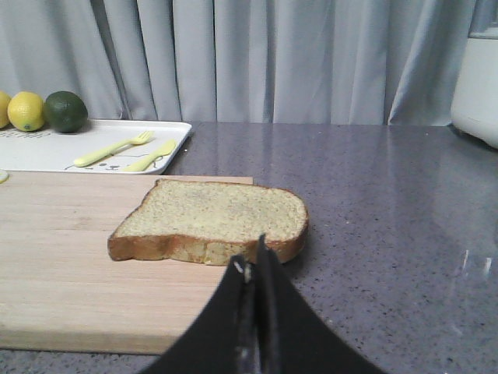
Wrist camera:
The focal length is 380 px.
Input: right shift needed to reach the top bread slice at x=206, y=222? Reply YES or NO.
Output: NO
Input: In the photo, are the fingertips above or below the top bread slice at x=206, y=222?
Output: below
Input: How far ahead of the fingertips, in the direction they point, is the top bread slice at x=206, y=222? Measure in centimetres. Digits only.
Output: 16.6
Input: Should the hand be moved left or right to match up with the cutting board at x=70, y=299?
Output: left
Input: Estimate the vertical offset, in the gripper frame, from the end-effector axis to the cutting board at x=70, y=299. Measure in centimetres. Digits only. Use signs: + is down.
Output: 8.3
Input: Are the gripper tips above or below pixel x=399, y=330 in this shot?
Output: above
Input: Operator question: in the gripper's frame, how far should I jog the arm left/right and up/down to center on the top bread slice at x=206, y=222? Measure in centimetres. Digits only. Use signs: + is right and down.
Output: -3.5, 6.5
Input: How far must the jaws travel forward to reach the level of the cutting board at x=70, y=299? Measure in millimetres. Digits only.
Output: 98
